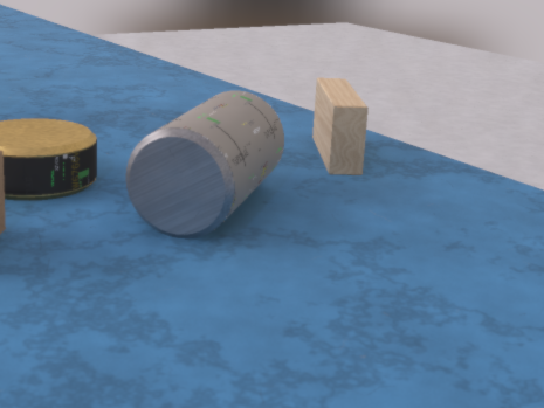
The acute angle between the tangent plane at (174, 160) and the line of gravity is 0 degrees.
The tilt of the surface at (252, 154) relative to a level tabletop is 71 degrees.
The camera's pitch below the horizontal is 19 degrees.
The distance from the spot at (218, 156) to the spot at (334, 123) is 17 cm.
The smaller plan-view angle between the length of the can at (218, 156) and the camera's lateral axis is 75 degrees.
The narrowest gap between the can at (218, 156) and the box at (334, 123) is 5 cm.
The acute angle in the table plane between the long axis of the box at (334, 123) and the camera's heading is 5 degrees.
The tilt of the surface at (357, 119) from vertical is 0 degrees.
